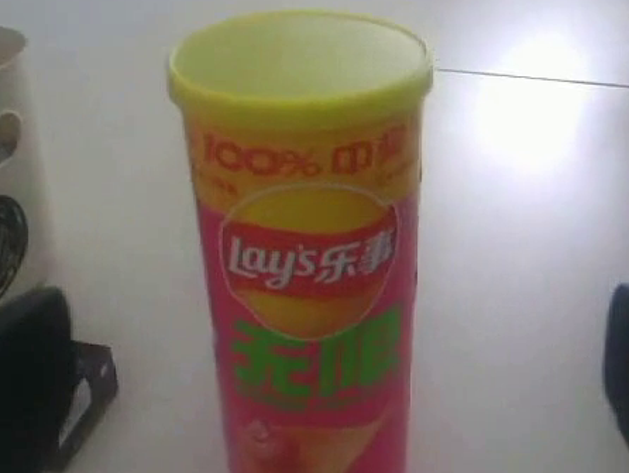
what is distance of the spot at pixel column 450, row 192 to the camera
[a] 0.850 metres
[b] 1.426 metres
[c] 2.394 metres
[d] 0.506 metres
d
Compared with the spot at pixel column 185, row 113, is the spot at pixel column 470, row 51 farther from the camera?
[a] No
[b] Yes
b
What distance is the spot at pixel column 148, row 27 from the camera at?
[a] 0.439 metres
[b] 0.830 metres
b
I'm checking: the spot at pixel column 226, row 205 further than 0.3 metres from the camera?
[a] Yes
[b] No
b
Find the depth of the spot at pixel column 121, row 218.
[a] 0.992 metres
[b] 0.703 metres
[c] 0.353 metres
[d] 0.498 metres
d
What's the distance from my viewpoint to the spot at pixel column 213, row 122?
[a] 0.240 metres
[b] 0.162 metres
b
Compute the norm of the vector from the spot at pixel column 213, row 122 to the spot at pixel column 121, row 218.
[a] 0.355 metres
[b] 0.172 metres
a
